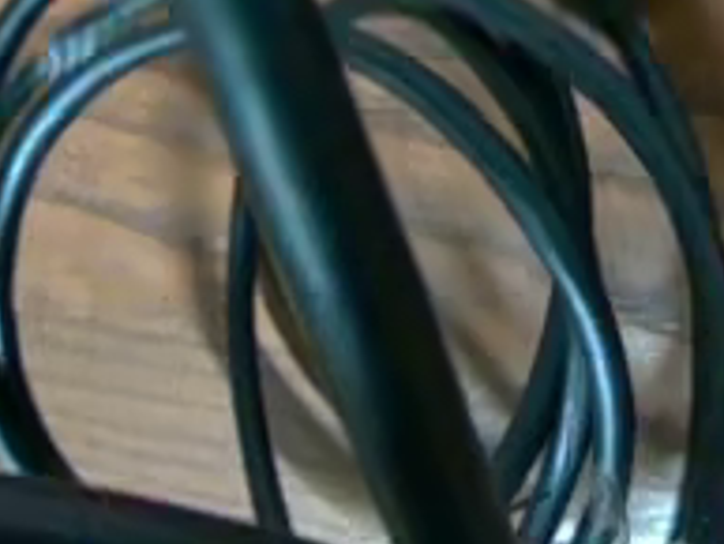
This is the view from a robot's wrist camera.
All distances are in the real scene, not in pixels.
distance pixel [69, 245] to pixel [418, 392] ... 16 cm.
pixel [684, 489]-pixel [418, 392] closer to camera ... Pixel [418, 392].
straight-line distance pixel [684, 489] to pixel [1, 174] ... 11 cm.
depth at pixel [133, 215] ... 20 cm.
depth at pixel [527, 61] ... 15 cm.
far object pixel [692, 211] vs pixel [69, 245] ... Pixel [69, 245].
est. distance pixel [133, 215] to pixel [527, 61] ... 8 cm.
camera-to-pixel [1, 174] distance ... 19 cm.
